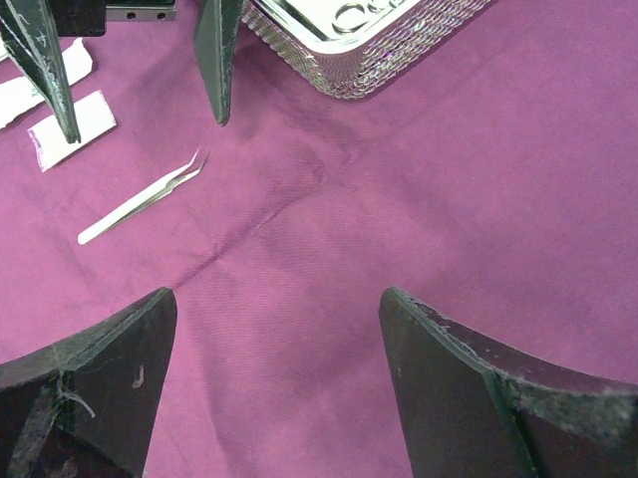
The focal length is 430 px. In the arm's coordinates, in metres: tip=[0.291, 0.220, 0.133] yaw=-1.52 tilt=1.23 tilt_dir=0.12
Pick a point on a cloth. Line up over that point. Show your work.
Cloth: at (484, 188)
Spot straight below the gripper: (324, 342)
Gap right in the picture ~ 0.107 m
Gap up in the picture ~ 0.092 m
Picture right, in the arm's axes = (cos(yaw), sin(yaw)) = (cos(-1.52), sin(-1.52)) = (0.051, -0.999)
Picture up, in the arm's axes = (-sin(yaw), cos(yaw)) = (0.999, 0.051)
Move = gap right * picture right + gap up * picture up = 0.107 * (0.051, -0.999) + 0.092 * (0.999, 0.051) = (0.097, -0.102) m
New position = tip + move = (0.291, 0.220) + (0.097, -0.102) = (0.388, 0.118) m
Distance to move = sqrt(0.097**2 + (-0.102)**2) = 0.141 m
Lined up before moving (within 0.02 m)? 0.141 >= 0.02, so no
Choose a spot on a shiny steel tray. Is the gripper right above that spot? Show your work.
Shiny steel tray: at (350, 42)
Spot straight below the gripper: (324, 342)
Gap right in the picture ~ 0.031 m
Gap up in the picture ~ 0.161 m
Picture right, in the arm's axes = (cos(yaw), sin(yaw)) = (cos(-1.52), sin(-1.52)) = (0.051, -0.999)
Picture up, in the arm's axes = (-sin(yaw), cos(yaw)) = (0.999, 0.051)
Move = gap right * picture right + gap up * picture up = 0.031 * (0.051, -0.999) + 0.161 * (0.999, 0.051) = (0.162, -0.023) m
New position = tip + move = (0.291, 0.220) + (0.162, -0.023) = (0.453, 0.197) m
Distance to move = sqrt(0.162**2 + (-0.023)**2) = 0.164 m
Lined up (within 0.02 m)? 0.164 >= 0.02, so no
